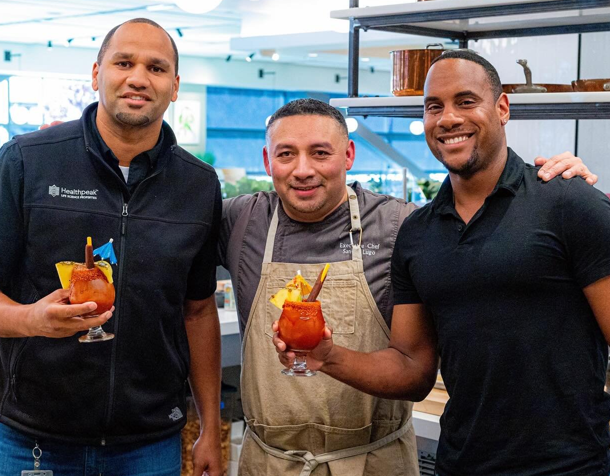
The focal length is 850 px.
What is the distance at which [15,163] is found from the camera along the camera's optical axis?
2.11 m

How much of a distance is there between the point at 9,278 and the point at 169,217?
428mm

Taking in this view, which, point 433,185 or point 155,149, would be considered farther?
point 433,185

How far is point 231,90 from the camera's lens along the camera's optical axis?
18710mm

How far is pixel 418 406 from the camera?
2.83 m

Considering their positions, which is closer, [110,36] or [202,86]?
[110,36]

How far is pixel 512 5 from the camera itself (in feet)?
9.02

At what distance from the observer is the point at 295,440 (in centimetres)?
229

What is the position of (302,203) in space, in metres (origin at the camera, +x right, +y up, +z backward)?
(-0.01, 0.09, -2.23)

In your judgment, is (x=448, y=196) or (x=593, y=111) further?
(x=593, y=111)

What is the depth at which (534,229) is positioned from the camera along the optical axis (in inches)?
74.0

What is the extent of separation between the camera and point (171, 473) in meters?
2.25

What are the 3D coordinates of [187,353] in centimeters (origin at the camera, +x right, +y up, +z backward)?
(-32, -31, -230)

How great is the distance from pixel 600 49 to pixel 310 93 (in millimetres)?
15269

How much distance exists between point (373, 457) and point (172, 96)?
3.65 feet

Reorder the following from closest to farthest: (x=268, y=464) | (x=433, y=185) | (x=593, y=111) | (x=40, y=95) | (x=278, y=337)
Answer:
(x=278, y=337) → (x=268, y=464) → (x=593, y=111) → (x=433, y=185) → (x=40, y=95)

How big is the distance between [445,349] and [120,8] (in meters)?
10.0

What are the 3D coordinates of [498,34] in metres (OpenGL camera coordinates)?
(0.76, 0.80, -3.35)

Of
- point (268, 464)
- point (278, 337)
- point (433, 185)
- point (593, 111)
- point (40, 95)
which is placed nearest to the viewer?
point (278, 337)

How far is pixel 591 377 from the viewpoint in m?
1.87

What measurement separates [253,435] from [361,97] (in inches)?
58.0

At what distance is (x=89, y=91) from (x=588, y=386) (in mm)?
15541

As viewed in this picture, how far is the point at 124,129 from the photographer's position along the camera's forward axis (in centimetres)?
218
